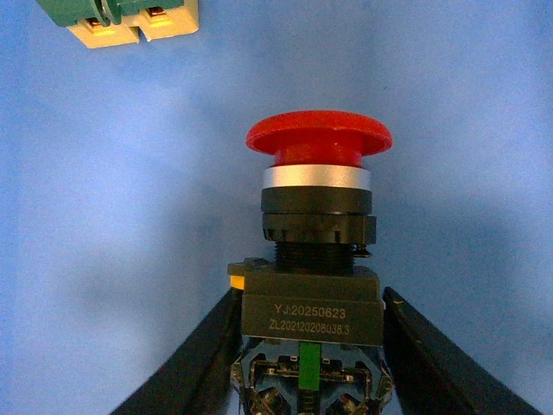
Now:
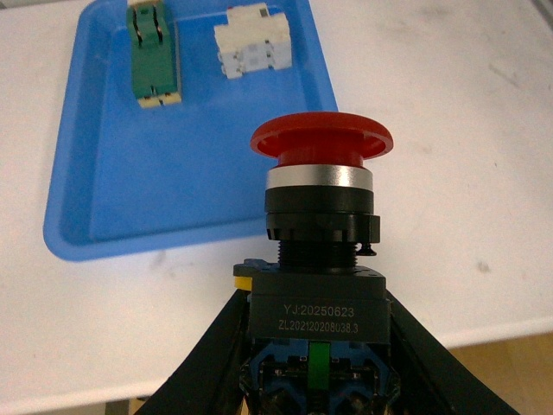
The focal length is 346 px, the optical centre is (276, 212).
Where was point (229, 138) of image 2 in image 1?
hidden
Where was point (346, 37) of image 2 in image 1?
out of view
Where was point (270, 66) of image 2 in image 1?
out of view
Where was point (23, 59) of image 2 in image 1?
out of view
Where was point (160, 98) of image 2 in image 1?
[139, 24]
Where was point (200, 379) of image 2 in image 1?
on the gripper
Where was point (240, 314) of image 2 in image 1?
on the gripper
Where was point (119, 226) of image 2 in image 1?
out of view
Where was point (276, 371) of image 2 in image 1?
moved
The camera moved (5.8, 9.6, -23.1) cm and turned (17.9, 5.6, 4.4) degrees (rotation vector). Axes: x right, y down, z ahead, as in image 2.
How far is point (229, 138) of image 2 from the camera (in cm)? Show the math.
Match in image 1: hidden, so can't triangulate
Depth: about 34.3 cm
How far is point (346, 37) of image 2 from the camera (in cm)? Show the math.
Match in image 1: out of view, so can't triangulate
Depth: about 39.4 cm
